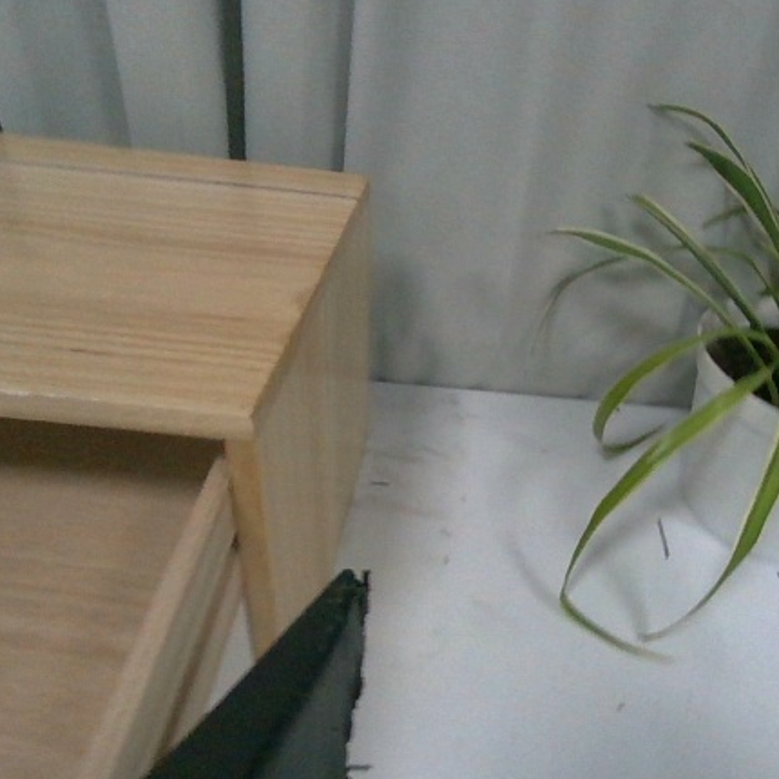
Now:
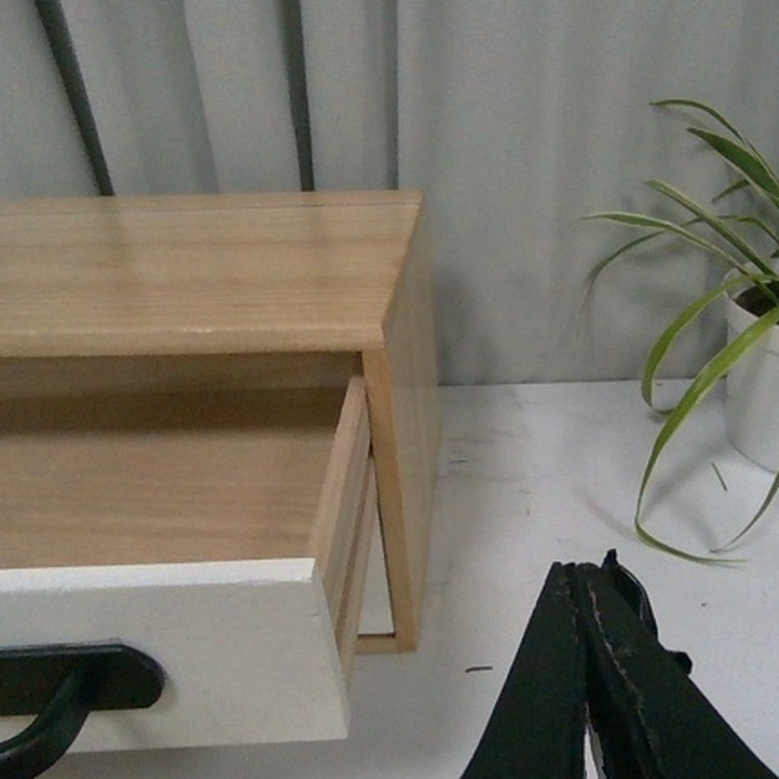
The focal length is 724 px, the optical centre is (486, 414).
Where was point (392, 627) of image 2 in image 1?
hidden
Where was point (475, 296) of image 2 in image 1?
[423, 294]
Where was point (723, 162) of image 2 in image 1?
[722, 183]
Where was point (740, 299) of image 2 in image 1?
[715, 346]
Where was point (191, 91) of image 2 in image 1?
[93, 16]
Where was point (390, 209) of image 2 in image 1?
[320, 204]
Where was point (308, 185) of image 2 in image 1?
[238, 147]
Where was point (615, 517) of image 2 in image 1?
[541, 578]
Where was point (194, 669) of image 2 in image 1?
out of view
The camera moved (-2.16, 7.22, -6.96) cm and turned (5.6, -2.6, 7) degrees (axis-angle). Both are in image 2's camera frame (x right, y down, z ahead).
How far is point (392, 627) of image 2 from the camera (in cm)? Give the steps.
Same point in image 1: hidden, so can't triangulate
Estimated depth ≈ 41.5 cm
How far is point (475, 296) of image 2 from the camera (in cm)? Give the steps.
Same point in image 1: (423, 294)
Lens distortion: small
Without the rotation = (423, 294) rotated by (-5.6, 2.6, -7) degrees = (447, 372)
Parallax in y = 372 - 296 = 76 px
Pixels from centre = 372 - 414 = -42 px
Depth = (focal length * move down - pixels from centre * move ahead) / parallax = (724 * 7.22 - (-42) * (-6.96)) / 76 = (5227.28 - 292.32) / 76 = 4934.96 / 76 = 64.9 cm
